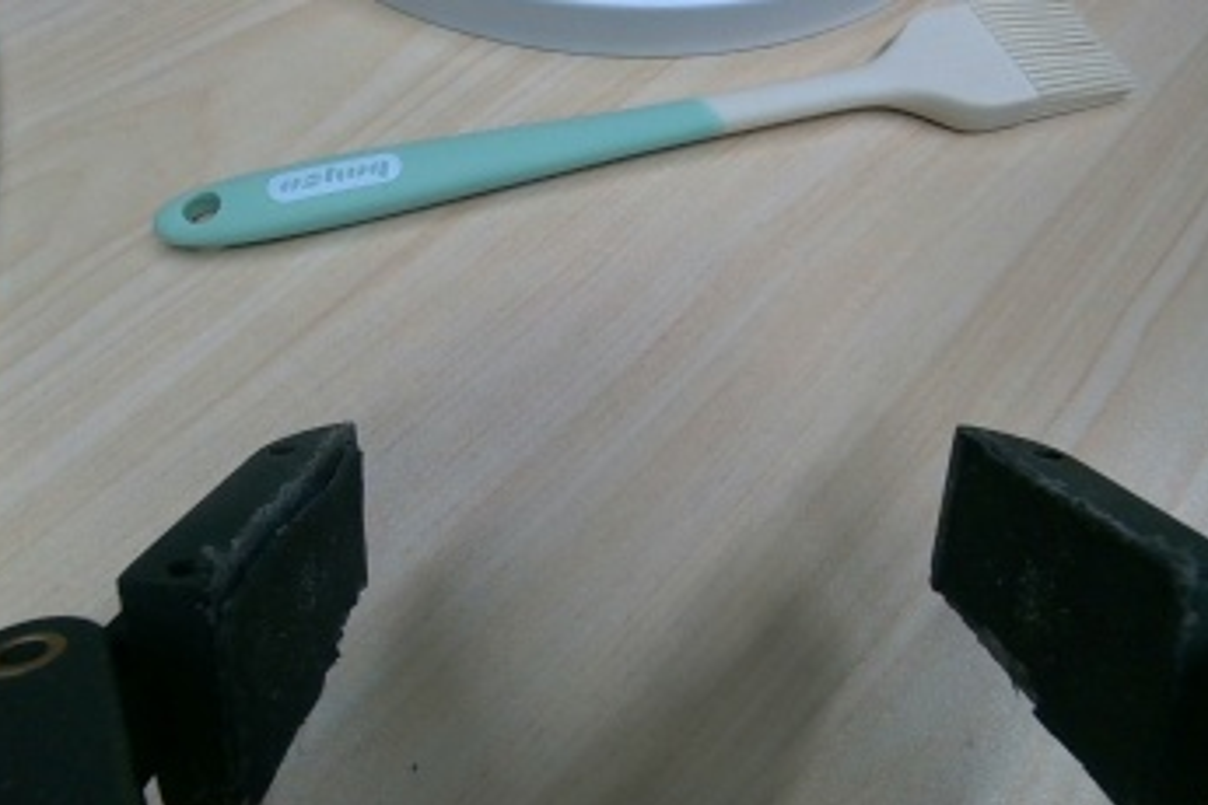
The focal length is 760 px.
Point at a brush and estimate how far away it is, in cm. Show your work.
Pixel: (614, 134)
Edges: (219, 183), (1101, 46)
Apparent size = √((1101 − 219)² + (183 − 46)²) = 893 px
True size ≈ 18.9 cm
Distance = focal length × true size / apparent size = 760 × 18.9 / 893 = 16.1 cm
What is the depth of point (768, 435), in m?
0.129
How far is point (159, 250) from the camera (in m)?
0.140
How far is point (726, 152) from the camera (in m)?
0.156
